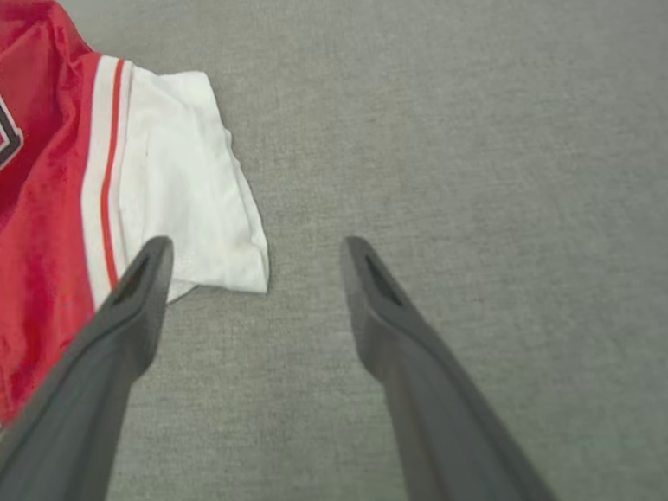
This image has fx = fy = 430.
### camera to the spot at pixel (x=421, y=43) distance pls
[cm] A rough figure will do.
24 cm

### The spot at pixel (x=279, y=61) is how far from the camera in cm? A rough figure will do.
24 cm

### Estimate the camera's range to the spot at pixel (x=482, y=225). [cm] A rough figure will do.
19 cm

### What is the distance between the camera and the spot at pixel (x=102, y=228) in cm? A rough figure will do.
18 cm

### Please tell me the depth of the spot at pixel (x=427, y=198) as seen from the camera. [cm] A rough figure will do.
19 cm

